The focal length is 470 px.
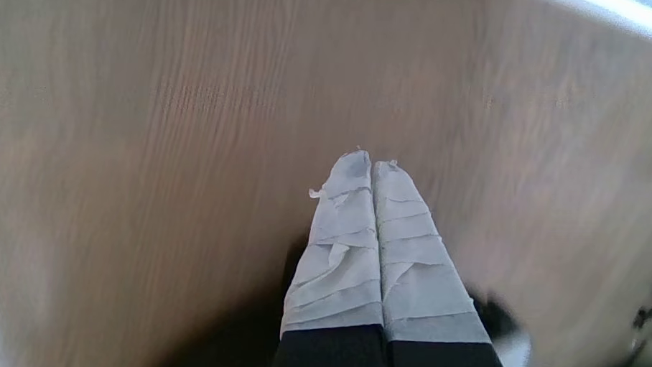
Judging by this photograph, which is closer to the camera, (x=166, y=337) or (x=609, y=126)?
(x=166, y=337)

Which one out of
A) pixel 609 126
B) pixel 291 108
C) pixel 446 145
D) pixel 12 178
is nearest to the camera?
pixel 12 178

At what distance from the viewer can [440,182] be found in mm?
731

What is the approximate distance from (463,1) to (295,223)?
348mm

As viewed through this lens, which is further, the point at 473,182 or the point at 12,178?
the point at 473,182

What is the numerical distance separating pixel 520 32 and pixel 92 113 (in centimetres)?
57.7

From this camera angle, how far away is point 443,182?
0.736 metres

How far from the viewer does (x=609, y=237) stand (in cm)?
122.5

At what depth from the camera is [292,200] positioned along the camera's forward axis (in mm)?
579

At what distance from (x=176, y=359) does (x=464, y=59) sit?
54.3cm

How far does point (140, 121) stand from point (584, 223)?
1.045 metres

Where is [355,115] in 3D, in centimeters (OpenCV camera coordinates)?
(3.6, -8.2, 57.8)

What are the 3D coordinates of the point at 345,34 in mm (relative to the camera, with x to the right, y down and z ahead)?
(20, -163, 517)

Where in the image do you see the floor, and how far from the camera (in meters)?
[372,108], 0.587 meters

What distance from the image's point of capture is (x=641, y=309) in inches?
66.81

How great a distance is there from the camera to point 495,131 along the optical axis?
2.474ft

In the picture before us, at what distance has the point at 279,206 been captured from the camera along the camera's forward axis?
1.871 ft

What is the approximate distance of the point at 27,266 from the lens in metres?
0.431
